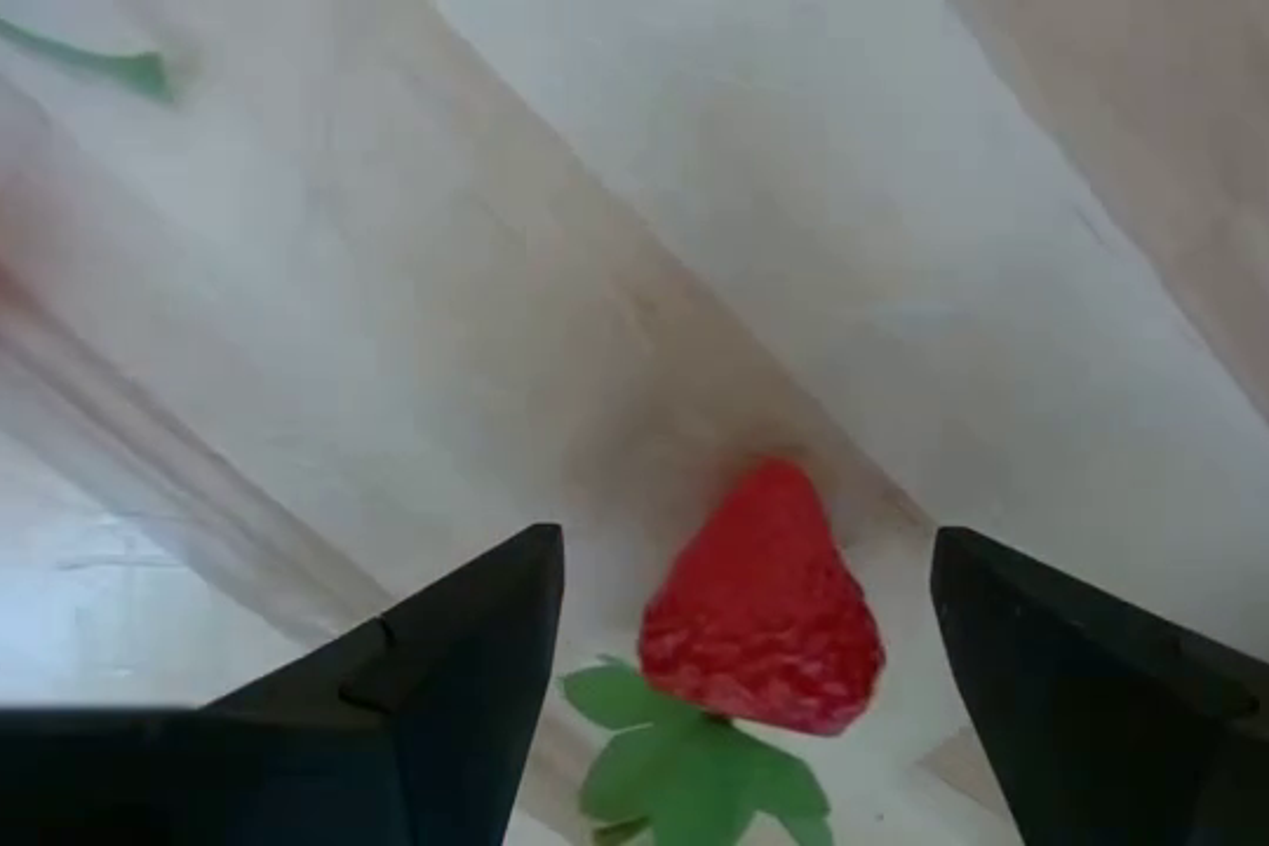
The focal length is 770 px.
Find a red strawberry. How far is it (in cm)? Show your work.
Location: (757, 633)
Endpoints: (685, 551), (878, 671)
Size in pixels = √((878 - 685)² + (671 - 551)²) = 227 px
Actual size ≈ 2.9 cm
Distance from the camera = focal length × actual size / size in pixels = 770 × 2.9 / 227 = 9.8 cm
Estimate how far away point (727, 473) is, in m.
0.112
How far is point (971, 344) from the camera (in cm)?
10.4
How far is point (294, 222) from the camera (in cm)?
10.0
